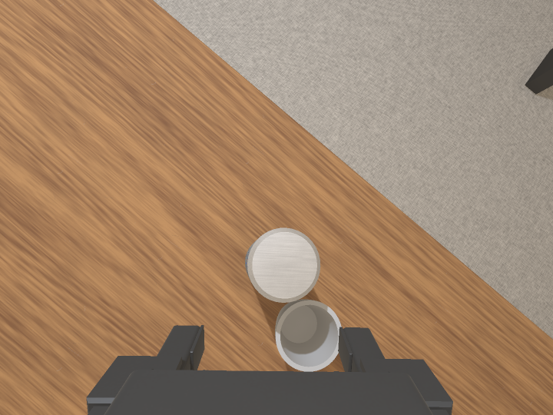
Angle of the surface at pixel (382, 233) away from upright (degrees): 90
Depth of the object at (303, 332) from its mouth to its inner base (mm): 61
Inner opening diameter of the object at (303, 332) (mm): 61
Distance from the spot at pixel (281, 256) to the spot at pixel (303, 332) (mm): 157
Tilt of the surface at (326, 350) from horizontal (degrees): 84
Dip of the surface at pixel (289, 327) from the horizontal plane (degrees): 0
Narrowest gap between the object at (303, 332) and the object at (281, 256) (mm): 13
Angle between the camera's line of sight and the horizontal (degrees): 79
